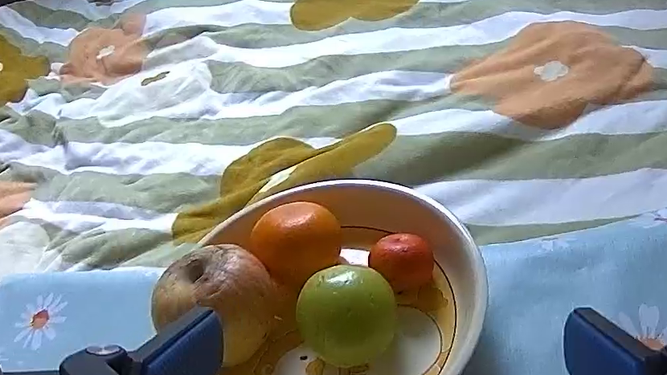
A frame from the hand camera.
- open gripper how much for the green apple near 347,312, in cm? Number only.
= 5.3
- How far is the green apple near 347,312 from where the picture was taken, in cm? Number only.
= 30.3
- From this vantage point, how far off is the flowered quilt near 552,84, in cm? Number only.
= 80.8
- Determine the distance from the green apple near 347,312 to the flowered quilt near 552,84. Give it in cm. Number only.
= 59.6
